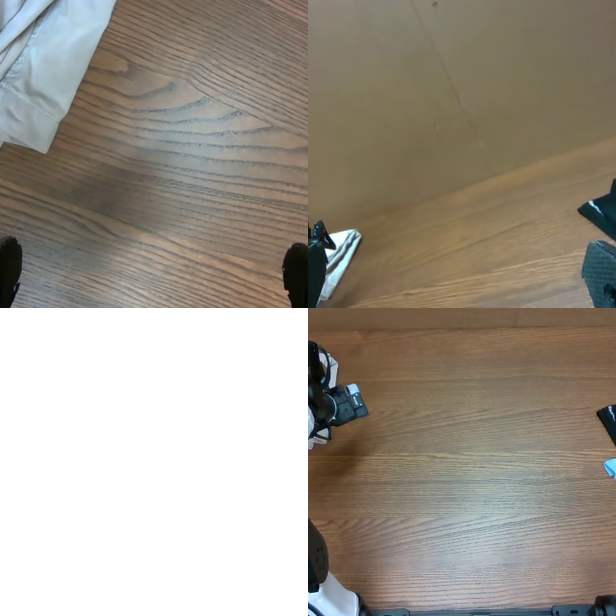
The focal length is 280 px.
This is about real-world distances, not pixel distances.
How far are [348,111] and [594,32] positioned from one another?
71.3cm

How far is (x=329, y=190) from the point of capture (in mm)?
992

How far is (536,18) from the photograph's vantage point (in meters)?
0.687

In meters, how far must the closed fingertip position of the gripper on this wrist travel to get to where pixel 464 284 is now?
0.564

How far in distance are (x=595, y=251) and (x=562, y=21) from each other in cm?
72.8

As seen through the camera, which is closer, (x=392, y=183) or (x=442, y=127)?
(x=442, y=127)

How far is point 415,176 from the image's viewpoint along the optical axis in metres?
0.940

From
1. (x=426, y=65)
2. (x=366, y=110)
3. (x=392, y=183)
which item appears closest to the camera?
(x=426, y=65)

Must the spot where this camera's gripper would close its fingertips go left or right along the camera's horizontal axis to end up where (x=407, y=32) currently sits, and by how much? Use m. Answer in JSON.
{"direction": "left", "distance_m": 0.139}

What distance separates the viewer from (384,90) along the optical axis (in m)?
0.797

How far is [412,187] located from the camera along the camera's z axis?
96.5 cm

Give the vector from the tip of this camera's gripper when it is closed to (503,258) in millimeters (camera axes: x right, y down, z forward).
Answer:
(94, 197, 521)

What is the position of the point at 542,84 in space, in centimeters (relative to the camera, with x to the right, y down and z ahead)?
(22.1, -19.2, 76.7)

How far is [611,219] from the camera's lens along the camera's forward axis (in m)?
0.563

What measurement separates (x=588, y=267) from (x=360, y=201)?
1.011 metres

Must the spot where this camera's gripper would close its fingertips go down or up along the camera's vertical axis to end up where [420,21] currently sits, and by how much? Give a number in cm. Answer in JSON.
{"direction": "up", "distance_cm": 37.3}

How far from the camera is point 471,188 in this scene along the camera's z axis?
36.28 inches

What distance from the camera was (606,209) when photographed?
58.8 centimetres

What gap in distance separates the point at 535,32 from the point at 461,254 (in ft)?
1.922

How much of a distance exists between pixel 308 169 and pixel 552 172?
811mm

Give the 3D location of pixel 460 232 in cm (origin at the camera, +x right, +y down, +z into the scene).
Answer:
(-0.4, 21.2, 75.5)

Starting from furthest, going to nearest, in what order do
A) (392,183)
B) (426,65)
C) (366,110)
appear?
(392,183), (366,110), (426,65)

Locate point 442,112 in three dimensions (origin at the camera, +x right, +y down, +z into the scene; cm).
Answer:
(-5.8, -12.3, 82.3)

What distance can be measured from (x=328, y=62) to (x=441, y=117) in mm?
356

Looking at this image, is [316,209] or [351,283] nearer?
[351,283]

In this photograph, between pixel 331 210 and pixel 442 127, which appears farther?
pixel 331 210

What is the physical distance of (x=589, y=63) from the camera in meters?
0.733
